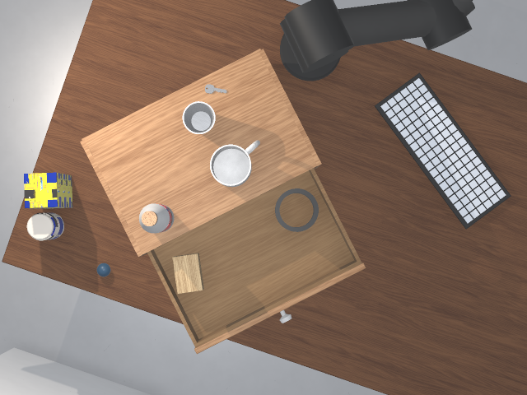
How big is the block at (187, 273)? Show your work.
Actual size ≈ 8.0 cm
Edge pixels: (185, 254), (190, 291)
Size in pixels = √((190 − 185)² + (291 − 254)²) = 37 px
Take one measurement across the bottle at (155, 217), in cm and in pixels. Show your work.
Actual size ≈ 6.0 cm
Edge pixels: (154, 203), (158, 232)
Size in pixels = √((158 − 154)² + (232 − 203)²) = 29 px
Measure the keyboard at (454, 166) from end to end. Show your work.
Actual size ≈ 35.8 cm
Edge pixels: (396, 89), (488, 212)
Size in pixels = √((488 − 396)² + (212 − 89)²) = 154 px
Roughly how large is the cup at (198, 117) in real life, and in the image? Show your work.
Actual size ≈ 6.9 cm
Edge pixels: (183, 117), (215, 117)
Size in pixels = 215 − 183 = 32 px
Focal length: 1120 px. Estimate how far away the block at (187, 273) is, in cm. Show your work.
Distance = focal length × actual size / size in pixels = 1120 × 8.0 / 37 = 242.2 cm
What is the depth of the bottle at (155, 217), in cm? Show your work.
Distance = focal length × actual size / size in pixels = 1120 × 6.0 / 29 = 231.7 cm
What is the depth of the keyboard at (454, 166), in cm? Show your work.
Distance = focal length × actual size / size in pixels = 1120 × 35.8 / 154 = 260.4 cm
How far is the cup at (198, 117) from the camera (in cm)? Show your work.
Distance = focal length × actual size / size in pixels = 1120 × 6.9 / 32 = 241.5 cm
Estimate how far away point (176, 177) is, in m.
2.397
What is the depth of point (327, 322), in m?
2.613
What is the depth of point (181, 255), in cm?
247.1
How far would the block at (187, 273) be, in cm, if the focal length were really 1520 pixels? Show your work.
Distance = focal length × actual size / size in pixels = 1520 × 8.0 / 37 = 328.6 cm
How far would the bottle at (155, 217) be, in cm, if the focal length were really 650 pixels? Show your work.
Distance = focal length × actual size / size in pixels = 650 × 6.0 / 29 = 134.5 cm
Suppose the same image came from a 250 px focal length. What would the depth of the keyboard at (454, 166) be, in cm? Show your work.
Distance = focal length × actual size / size in pixels = 250 × 35.8 / 154 = 58.1 cm
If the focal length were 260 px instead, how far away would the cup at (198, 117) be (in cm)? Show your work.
Distance = focal length × actual size / size in pixels = 260 × 6.9 / 32 = 56.1 cm
